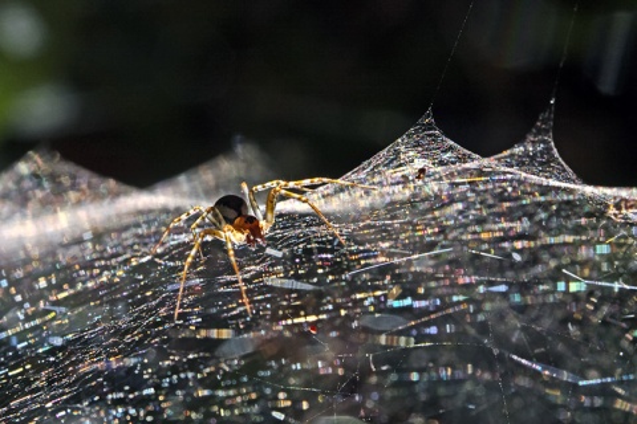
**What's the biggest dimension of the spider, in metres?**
0.018 meters

